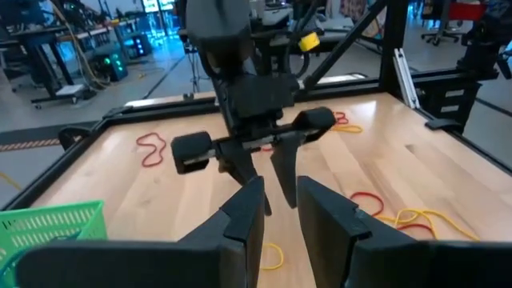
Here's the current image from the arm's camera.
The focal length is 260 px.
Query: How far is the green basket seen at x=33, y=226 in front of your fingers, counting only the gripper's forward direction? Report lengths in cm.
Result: 17.3 cm
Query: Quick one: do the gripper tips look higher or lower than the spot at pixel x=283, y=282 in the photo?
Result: higher
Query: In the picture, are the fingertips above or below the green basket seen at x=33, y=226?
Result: above
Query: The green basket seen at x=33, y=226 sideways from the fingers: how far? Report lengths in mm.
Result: 295 mm to the left
